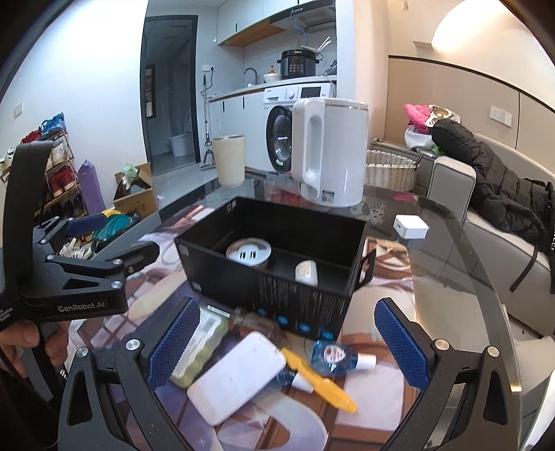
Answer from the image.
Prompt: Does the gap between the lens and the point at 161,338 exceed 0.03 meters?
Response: yes

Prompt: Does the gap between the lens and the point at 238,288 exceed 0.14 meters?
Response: yes

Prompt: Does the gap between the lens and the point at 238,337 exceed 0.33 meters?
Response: no

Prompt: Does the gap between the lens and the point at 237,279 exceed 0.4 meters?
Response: no

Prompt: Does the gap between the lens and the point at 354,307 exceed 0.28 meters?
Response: no

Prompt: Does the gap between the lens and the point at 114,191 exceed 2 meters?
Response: no

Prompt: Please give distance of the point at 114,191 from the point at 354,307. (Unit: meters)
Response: around 1.888 meters

